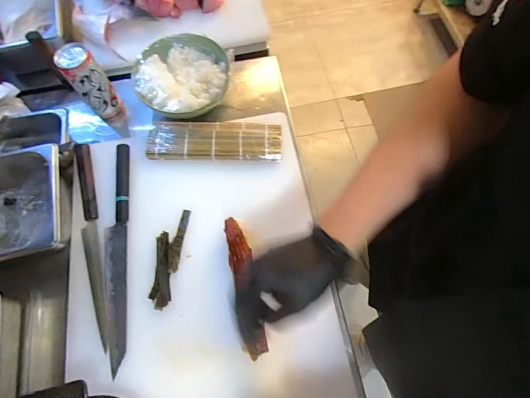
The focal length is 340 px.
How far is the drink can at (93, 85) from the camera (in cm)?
61.9
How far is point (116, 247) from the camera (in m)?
0.535
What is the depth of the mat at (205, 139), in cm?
60.9
